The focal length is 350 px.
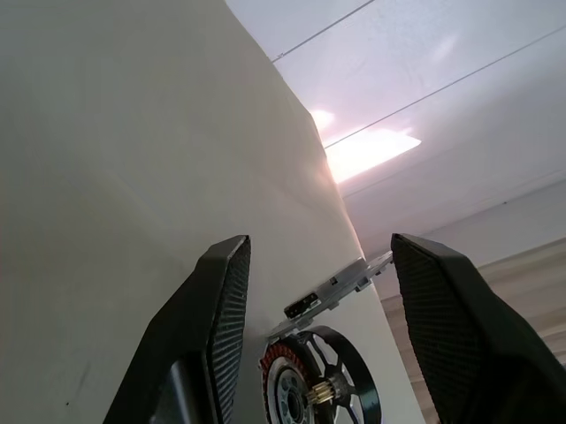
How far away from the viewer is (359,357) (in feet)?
0.684

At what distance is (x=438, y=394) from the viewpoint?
2.96 inches

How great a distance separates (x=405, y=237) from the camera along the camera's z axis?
99 mm

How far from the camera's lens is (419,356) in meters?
0.086

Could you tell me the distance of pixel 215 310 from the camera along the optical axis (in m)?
0.066

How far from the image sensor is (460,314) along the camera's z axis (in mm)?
65

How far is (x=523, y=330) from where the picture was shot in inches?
2.41
